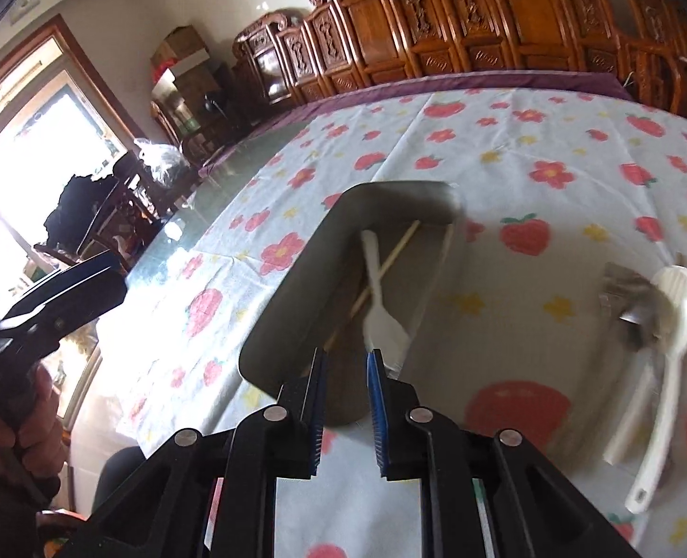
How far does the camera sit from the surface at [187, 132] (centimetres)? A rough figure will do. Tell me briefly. The estimated depth of the surface at [187, 132] from the camera is 156 cm.
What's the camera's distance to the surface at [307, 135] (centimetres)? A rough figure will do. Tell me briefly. The depth of the surface at [307, 135] is 64 cm.
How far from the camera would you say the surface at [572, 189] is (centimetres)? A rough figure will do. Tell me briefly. The z-distance from the camera to the surface at [572, 189] is 23 cm.
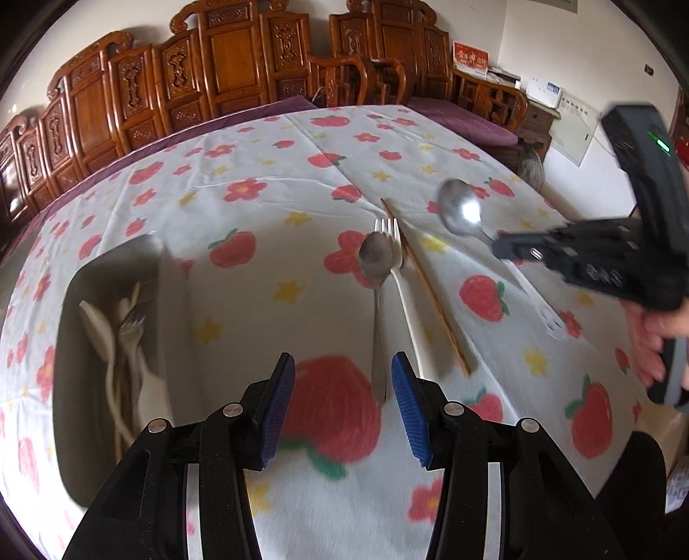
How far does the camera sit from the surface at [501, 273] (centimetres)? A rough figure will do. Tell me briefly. The estimated depth of the surface at [501, 273] from the camera is 23 cm.
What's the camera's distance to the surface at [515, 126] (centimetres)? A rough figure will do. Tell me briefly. The depth of the surface at [515, 126] is 87 cm.
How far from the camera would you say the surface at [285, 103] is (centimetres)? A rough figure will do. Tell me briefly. The z-distance from the camera to the surface at [285, 103] is 89 cm.
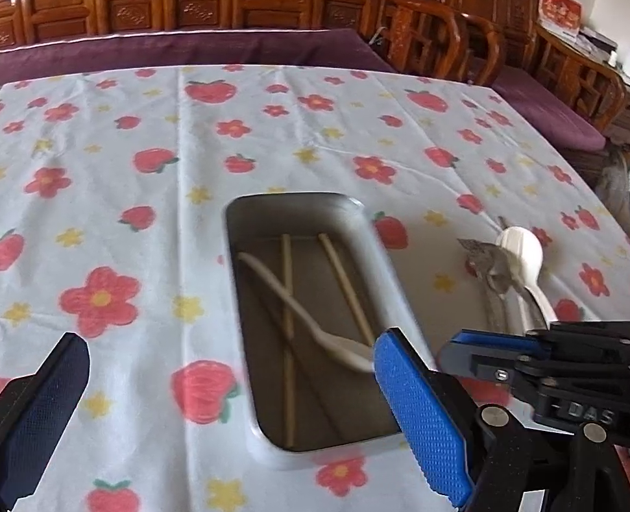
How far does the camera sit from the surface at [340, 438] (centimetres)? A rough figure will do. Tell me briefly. The estimated depth of the surface at [340, 438] from the camera is 26 cm.
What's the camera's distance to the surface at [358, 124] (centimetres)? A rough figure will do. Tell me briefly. The depth of the surface at [358, 124] is 55 cm.
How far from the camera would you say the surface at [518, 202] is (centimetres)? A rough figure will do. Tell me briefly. The z-distance from the camera to the surface at [518, 202] is 51 cm.
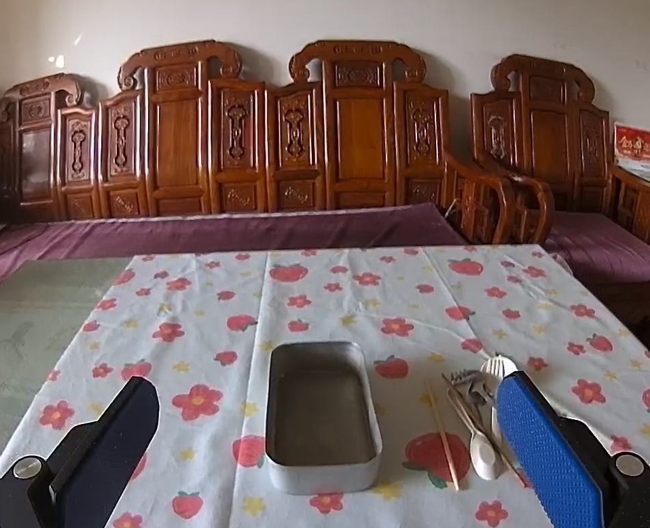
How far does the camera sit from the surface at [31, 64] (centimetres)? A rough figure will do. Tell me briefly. The estimated depth of the surface at [31, 64] from the camera is 140 cm.
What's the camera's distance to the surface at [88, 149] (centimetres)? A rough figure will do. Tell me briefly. The depth of the surface at [88, 149] is 150 cm.
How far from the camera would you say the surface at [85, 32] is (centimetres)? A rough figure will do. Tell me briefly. The z-distance from the camera to the surface at [85, 32] is 137 cm.
